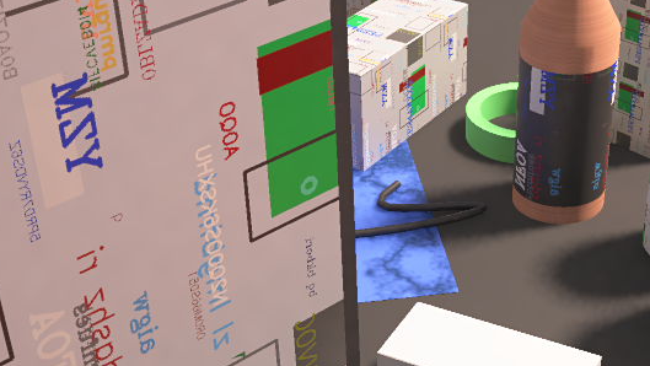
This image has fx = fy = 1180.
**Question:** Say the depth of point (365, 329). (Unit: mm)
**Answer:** 781mm

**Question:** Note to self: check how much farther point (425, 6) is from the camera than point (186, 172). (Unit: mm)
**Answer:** 563mm

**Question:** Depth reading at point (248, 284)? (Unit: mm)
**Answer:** 496mm

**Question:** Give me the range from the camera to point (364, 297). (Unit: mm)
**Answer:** 810mm

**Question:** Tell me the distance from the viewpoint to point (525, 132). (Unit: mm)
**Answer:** 856mm

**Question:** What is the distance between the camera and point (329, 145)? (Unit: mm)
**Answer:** 496mm

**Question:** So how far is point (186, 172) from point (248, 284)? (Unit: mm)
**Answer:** 69mm

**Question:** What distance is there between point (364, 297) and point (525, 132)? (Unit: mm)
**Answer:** 172mm

